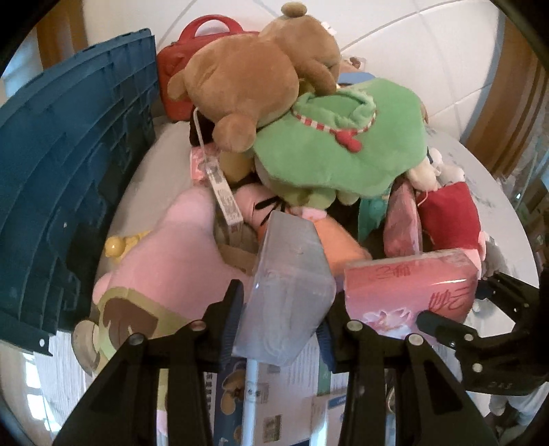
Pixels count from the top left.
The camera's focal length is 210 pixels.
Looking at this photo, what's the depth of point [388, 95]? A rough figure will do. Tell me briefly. 174 mm or so.
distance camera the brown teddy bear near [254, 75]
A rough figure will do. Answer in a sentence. The brown teddy bear near [254, 75] sits about 149 mm away.
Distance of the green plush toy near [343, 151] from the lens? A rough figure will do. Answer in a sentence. That's 179 mm.
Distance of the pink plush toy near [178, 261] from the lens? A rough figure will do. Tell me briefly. Estimated at 163 mm.
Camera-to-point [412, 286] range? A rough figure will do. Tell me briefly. About 124 mm.
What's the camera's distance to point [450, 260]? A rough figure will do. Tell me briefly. Around 125 mm.
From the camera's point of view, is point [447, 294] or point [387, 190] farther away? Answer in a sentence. My answer is point [387, 190].
